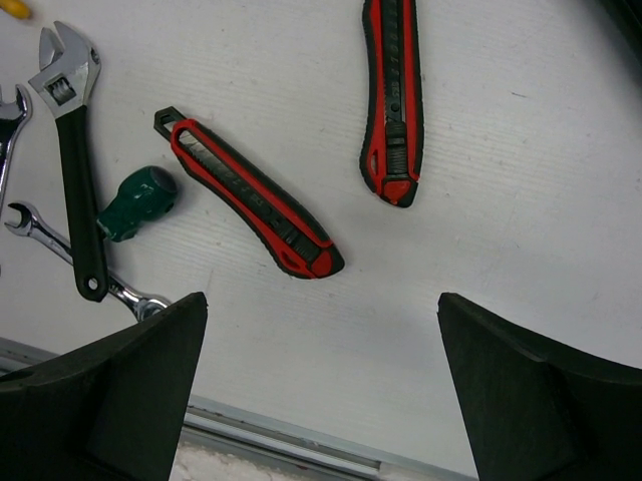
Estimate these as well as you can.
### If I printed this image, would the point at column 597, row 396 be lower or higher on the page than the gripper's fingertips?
lower

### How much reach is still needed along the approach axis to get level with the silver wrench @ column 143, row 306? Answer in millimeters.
about 80 millimeters

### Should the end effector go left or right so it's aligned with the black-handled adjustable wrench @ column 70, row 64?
left

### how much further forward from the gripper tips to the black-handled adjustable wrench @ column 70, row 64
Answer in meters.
about 0.185 meters

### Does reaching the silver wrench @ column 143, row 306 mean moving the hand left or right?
left

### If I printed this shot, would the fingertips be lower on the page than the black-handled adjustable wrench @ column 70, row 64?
yes

